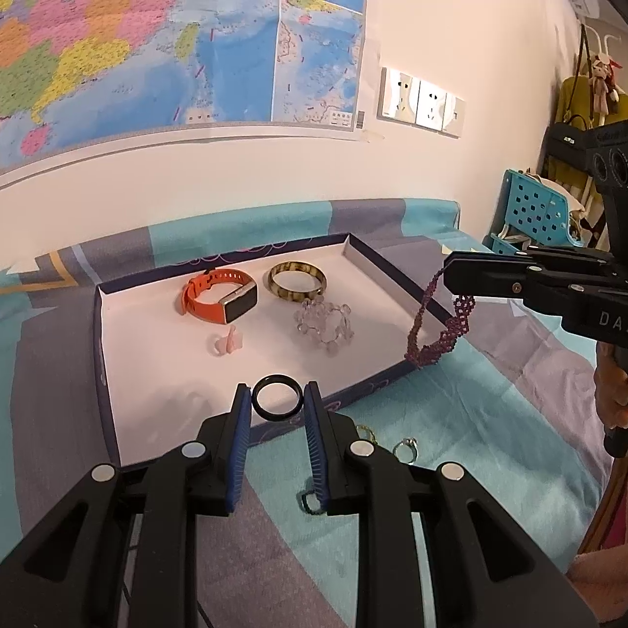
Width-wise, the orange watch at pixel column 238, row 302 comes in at 7 centimetres.
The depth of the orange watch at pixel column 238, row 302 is 26 centimetres.
